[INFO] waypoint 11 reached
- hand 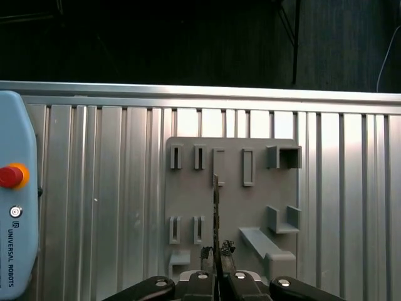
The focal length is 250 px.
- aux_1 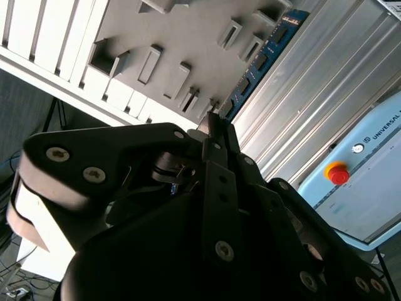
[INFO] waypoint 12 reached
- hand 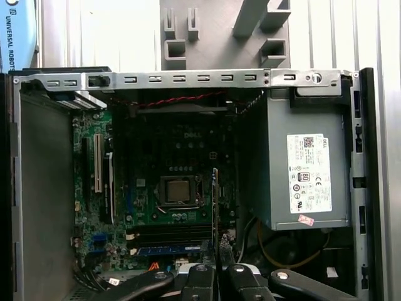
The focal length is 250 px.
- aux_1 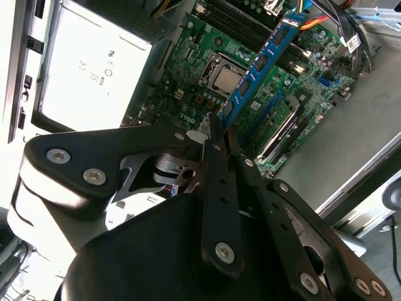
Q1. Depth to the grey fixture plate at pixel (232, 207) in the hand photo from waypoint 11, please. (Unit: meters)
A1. 0.386

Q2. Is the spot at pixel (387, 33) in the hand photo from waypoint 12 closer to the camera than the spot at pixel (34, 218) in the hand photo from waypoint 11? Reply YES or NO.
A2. NO

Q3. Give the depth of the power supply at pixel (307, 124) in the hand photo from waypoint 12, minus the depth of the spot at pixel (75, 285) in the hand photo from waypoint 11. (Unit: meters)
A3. -0.132

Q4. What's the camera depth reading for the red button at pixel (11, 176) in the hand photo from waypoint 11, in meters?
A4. 0.325

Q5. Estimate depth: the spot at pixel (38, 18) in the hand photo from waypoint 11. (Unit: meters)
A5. 1.161

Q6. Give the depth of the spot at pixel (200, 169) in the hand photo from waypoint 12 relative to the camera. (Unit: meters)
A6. 0.381

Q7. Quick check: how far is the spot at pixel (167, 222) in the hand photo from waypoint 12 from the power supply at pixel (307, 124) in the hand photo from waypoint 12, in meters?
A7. 0.243

